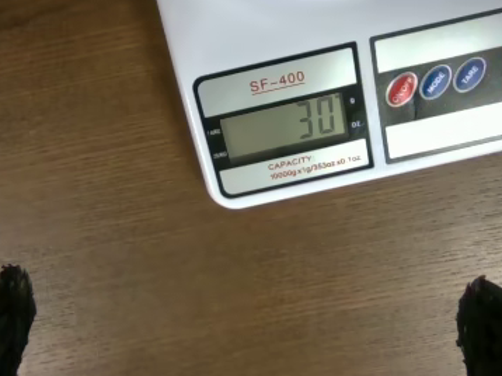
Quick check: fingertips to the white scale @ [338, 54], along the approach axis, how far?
11.0 centimetres forward.

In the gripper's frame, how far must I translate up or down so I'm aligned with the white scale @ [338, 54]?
2.2 centimetres up.

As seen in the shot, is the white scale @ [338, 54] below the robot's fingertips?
No.

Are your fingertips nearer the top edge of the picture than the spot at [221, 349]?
Yes.

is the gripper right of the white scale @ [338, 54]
No

